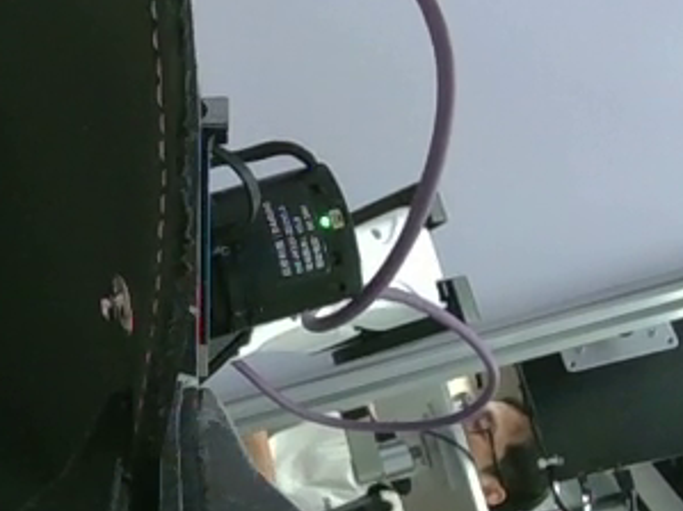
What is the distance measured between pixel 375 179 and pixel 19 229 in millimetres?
712

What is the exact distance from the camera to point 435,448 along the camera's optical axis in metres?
1.13

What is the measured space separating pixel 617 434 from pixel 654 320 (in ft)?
0.51

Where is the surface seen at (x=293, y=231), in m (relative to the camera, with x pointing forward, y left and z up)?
(0.381, 0.020, 0.009)

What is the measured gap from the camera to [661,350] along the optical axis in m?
1.06

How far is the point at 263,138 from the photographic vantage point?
31.68 inches

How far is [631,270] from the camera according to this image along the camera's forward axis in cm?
93.2

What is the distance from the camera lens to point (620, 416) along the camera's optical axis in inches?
41.05

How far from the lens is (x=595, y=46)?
0.83 m

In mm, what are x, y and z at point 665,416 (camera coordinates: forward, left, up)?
(1043, -313, -161)

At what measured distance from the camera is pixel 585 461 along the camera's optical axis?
103.0 centimetres

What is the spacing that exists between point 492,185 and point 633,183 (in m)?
0.12

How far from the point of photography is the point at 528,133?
855 mm

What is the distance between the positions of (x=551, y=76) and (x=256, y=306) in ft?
1.71

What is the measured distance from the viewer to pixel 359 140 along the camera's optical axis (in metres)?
0.82

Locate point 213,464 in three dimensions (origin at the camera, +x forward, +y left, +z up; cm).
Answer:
(10.8, 1.4, -2.3)
